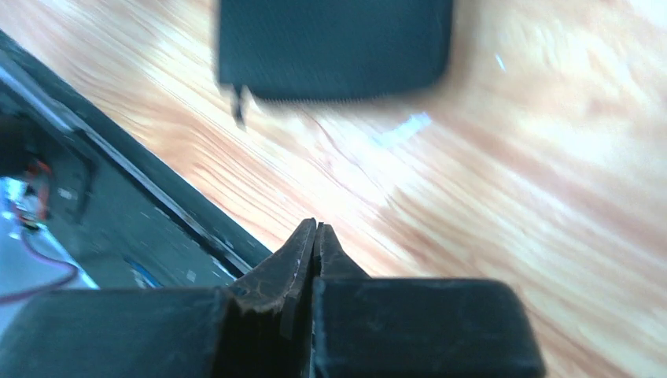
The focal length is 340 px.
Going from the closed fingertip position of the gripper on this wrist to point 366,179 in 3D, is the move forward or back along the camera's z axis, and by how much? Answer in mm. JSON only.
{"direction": "forward", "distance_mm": 41}

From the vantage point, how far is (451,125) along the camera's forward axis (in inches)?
6.59

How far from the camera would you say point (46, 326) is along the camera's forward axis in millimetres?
31

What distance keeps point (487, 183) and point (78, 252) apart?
0.369 meters

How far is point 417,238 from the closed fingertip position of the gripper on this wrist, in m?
0.063

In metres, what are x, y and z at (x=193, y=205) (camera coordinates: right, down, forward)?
(-0.111, 0.015, 0.273)

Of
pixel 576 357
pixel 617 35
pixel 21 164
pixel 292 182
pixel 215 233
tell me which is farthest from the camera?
pixel 21 164

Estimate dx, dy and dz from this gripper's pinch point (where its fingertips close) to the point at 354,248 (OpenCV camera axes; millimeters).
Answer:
(20, 18, 50)

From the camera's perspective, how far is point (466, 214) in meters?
0.169

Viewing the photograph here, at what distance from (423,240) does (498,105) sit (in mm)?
77

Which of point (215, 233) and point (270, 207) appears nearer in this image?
point (270, 207)

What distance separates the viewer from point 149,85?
0.260 metres

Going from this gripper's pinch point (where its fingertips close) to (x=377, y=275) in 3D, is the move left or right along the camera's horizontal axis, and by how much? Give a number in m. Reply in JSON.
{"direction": "right", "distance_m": 0.033}

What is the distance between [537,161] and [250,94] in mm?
160

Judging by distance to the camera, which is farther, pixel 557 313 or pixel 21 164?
pixel 21 164

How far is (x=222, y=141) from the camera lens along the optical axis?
23.4cm

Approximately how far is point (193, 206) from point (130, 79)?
11.4cm

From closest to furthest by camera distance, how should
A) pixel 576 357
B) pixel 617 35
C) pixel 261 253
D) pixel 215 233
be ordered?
1. pixel 617 35
2. pixel 576 357
3. pixel 261 253
4. pixel 215 233

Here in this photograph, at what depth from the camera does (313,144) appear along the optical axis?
7.99 inches

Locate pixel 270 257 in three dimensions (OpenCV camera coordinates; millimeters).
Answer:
(-18, 21, 101)

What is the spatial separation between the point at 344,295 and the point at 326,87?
0.537 feet

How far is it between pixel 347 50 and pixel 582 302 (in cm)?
16.6

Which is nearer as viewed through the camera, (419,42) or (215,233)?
(419,42)

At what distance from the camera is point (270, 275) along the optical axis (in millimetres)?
86

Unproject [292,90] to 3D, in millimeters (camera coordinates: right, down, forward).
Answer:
(-21, -54, 191)

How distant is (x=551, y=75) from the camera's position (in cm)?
14.6

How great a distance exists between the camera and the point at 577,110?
0.144 m
